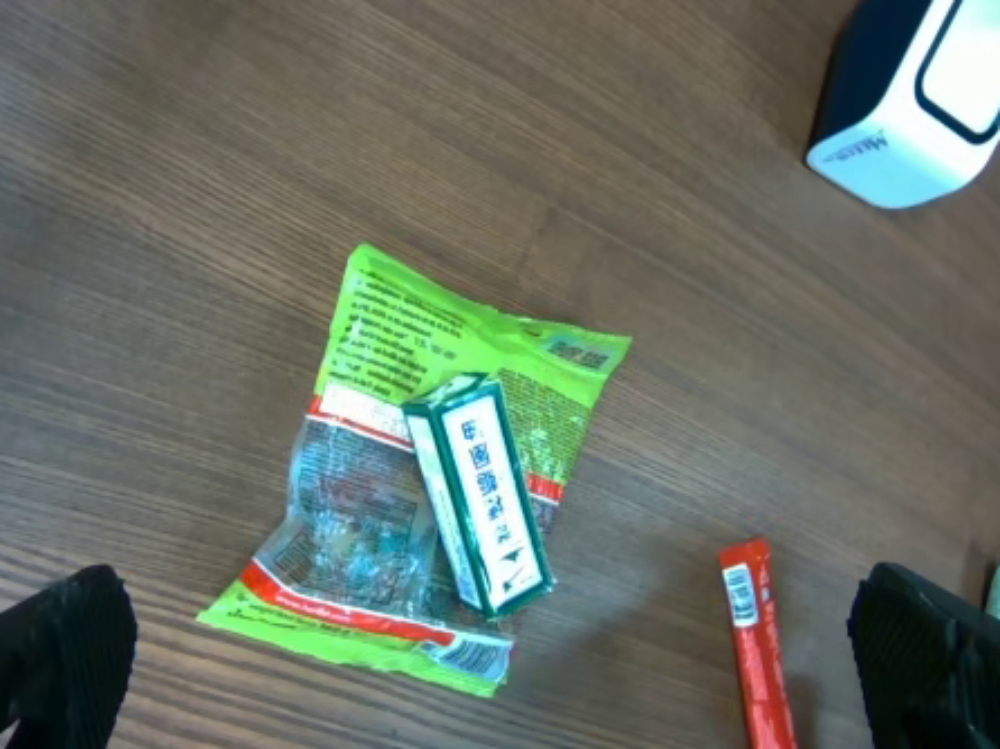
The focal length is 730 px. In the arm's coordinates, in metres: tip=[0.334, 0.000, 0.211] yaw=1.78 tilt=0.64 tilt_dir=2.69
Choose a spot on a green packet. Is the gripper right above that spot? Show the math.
Green packet: at (344, 593)
Spot straight below the gripper: (265, 443)
Error right in the image ≈ 0.027 m
Error up in the image ≈ -0.056 m
Image right, in the arm's axes = (cos(yaw), sin(yaw)) = (cos(1.78), sin(1.78)) = (-0.208, 0.978)
Image up, in the arm's axes = (-sin(yaw), cos(yaw)) = (-0.978, -0.208)
Move = error right * image right + error up * image up = 0.027 * (-0.208, 0.978) + (-0.056) * (-0.978, -0.208) = (0.049, 0.038) m
New position = tip + move = (0.334, 0.000) + (0.049, 0.038) = (0.383, 0.038) m
Length of the move = sqrt(0.049^2 + 0.038^2) = 0.062 m
Lined up (within 0.02 m)? 0.062 >= 0.02, so no
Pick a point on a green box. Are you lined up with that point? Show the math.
Green box: at (458, 420)
Spot straight below the gripper: (265, 443)
Error right in the image ≈ 0.066 m
Error up in the image ≈ 0.012 m
Image right, in the arm's axes = (cos(yaw), sin(yaw)) = (cos(1.78), sin(1.78)) = (-0.208, 0.978)
Image up, in the arm's axes = (-sin(yaw), cos(yaw)) = (-0.978, -0.208)
Move = error right * image right + error up * image up = 0.066 * (-0.208, 0.978) + 0.012 * (-0.978, -0.208) = (-0.025, 0.062) m
New position = tip + move = (0.334, 0.000) + (-0.025, 0.062) = (0.309, 0.062) m
Length of the move = sqrt((-0.025)^2 + 0.062^2) = 0.067 m
Lined up (within 0.02 m)? 0.067 >= 0.02, so no
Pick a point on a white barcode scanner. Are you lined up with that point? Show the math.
White barcode scanner: at (951, 30)
Spot straight below the gripper: (265, 443)
Error right in the image ≈ 0.325 m
Error up in the image ≈ 0.210 m
Image right, in the arm's axes = (cos(yaw), sin(yaw)) = (cos(1.78), sin(1.78)) = (-0.208, 0.978)
Image up, in the arm's axes = (-sin(yaw), cos(yaw)) = (-0.978, -0.208)
Move = error right * image right + error up * image up = 0.325 * (-0.208, 0.978) + 0.210 * (-0.978, -0.208) = (-0.273, 0.274) m
New position = tip + move = (0.334, 0.000) + (-0.273, 0.274) = (0.061, 0.274) m
Length of the move = sqrt((-0.273)^2 + 0.274^2) = 0.387 m
Lined up (within 0.02 m)? 0.387 >= 0.02, so no
